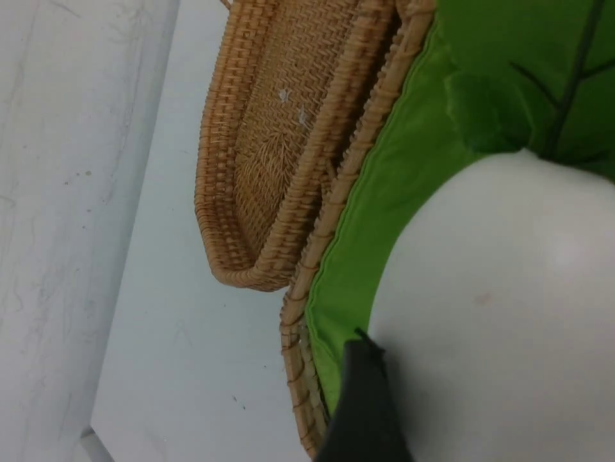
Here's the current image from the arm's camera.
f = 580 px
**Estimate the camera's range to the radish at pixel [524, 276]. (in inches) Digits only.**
3.8

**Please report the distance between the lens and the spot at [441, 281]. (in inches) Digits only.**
4.1

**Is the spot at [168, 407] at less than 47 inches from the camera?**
Yes.

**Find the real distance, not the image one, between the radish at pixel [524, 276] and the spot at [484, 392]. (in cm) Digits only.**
2.0

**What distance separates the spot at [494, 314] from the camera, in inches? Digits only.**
3.8

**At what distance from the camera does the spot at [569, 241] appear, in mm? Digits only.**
97

